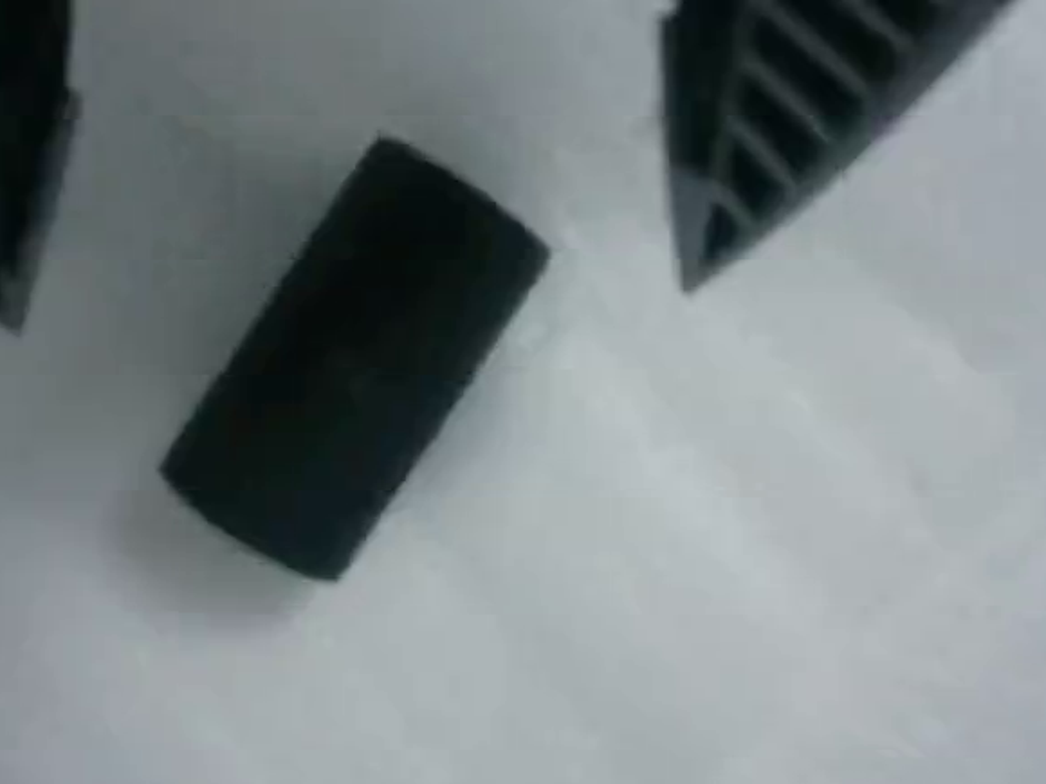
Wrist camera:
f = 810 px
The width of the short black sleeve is 1.4 in.
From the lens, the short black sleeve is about 5.1 in away.
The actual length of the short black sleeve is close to 2.7 in.
